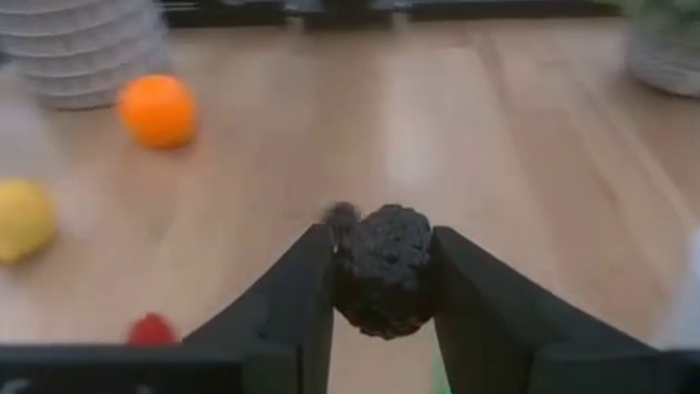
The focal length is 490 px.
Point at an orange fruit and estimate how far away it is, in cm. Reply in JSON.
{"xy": [155, 100], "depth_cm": 34.4}
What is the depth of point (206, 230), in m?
0.304
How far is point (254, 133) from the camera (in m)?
0.377
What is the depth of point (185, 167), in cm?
35.0
